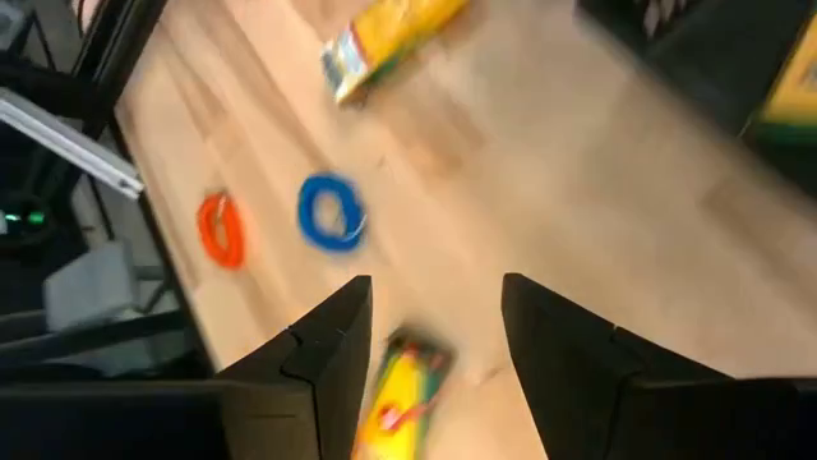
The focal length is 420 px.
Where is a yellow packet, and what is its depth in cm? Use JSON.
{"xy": [398, 389], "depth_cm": 21.3}
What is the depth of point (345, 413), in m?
0.078
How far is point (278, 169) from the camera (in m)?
0.293
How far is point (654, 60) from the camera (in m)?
0.168
